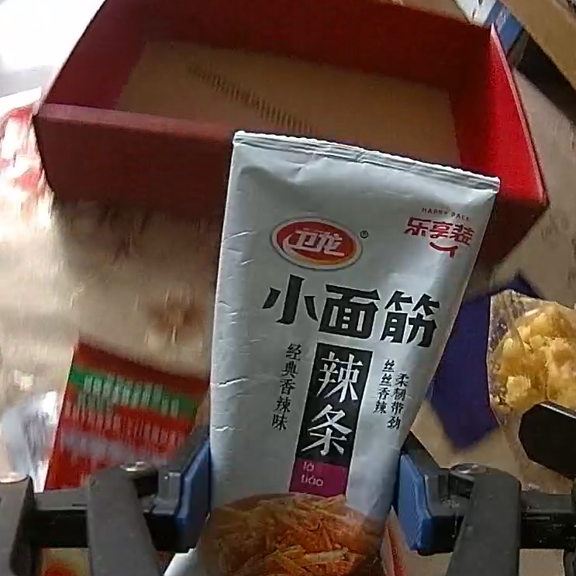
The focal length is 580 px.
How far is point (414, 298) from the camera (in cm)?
13.4
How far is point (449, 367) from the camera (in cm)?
30.7
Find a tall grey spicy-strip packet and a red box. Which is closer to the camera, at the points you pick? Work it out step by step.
Tall grey spicy-strip packet: at (347, 252), depth ~ 13.5 cm
Red box: at (222, 49), depth ~ 41.3 cm
Compare the depths: 13.5 < 41.3
Closer to the camera: tall grey spicy-strip packet
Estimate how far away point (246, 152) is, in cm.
13.9
